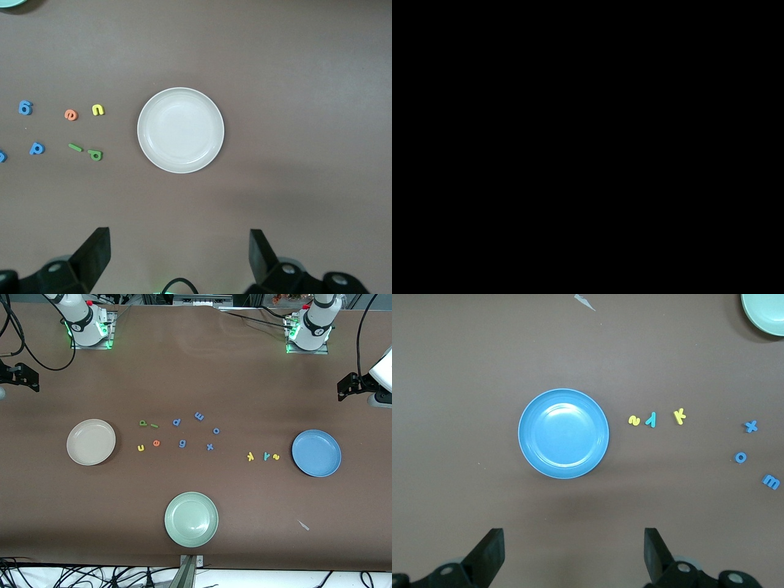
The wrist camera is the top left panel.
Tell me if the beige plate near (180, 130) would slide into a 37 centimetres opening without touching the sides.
yep
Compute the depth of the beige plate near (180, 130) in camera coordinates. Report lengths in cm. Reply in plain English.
Its depth is about 56.2 centimetres.
